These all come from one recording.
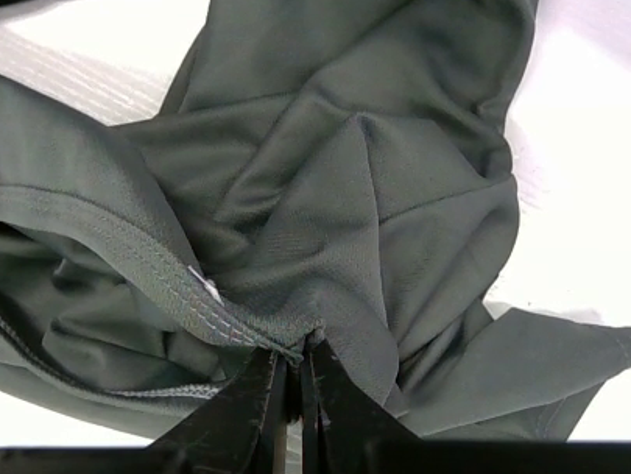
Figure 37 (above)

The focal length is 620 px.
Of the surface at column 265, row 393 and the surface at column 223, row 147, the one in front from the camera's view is the surface at column 265, row 393.
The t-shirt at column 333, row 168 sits 22 cm from the camera.
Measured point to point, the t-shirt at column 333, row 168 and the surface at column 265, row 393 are 13 cm apart.
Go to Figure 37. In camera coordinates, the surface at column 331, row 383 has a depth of 11 cm.
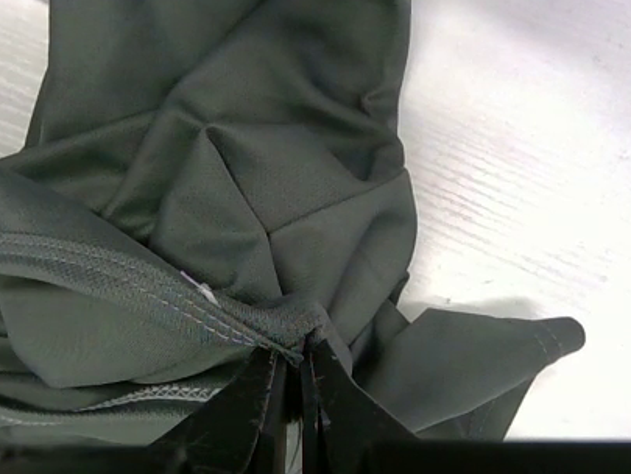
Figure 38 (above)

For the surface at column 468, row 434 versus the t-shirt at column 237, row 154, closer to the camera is the t-shirt at column 237, row 154.
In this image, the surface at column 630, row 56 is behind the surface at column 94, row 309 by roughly 7 cm.
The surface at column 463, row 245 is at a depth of 26 cm.
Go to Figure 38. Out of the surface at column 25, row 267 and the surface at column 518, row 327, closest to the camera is the surface at column 25, row 267.
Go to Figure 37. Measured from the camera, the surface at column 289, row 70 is 24 cm away.
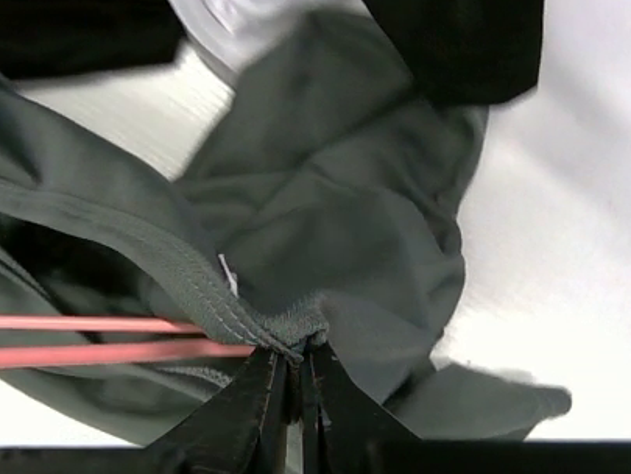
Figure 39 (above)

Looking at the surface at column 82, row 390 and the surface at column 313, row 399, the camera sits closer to the surface at column 313, row 399.
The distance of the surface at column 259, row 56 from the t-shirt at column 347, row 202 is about 9 cm.
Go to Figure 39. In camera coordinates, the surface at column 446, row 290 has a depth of 30 cm.
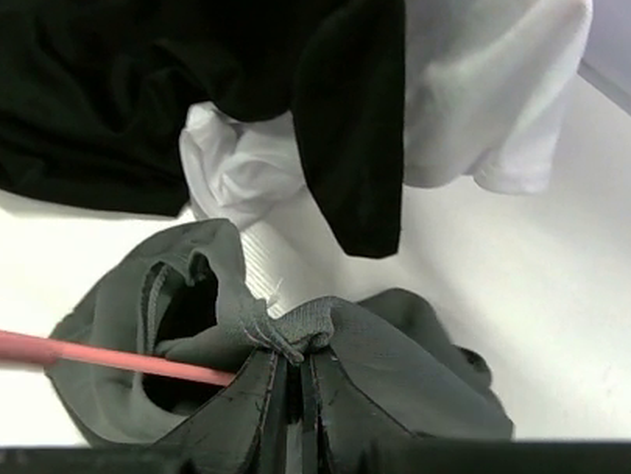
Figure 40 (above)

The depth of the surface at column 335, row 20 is 28 cm.
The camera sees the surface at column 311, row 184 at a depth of 37 cm.
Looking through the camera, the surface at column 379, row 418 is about 9 cm away.
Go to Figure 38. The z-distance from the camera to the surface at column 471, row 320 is 24 cm.
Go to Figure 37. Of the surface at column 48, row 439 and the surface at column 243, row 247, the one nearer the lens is the surface at column 243, row 247.
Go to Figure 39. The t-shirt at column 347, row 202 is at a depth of 30 cm.
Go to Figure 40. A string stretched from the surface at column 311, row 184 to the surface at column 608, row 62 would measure 39 cm.
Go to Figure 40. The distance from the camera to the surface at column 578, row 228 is 53 cm.
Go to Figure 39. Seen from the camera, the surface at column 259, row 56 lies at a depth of 31 cm.
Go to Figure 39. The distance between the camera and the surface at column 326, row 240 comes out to 29 cm.
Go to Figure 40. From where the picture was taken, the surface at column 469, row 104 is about 32 cm away.
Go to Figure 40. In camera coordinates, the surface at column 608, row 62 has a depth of 59 cm.
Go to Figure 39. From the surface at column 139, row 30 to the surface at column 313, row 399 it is 28 cm.
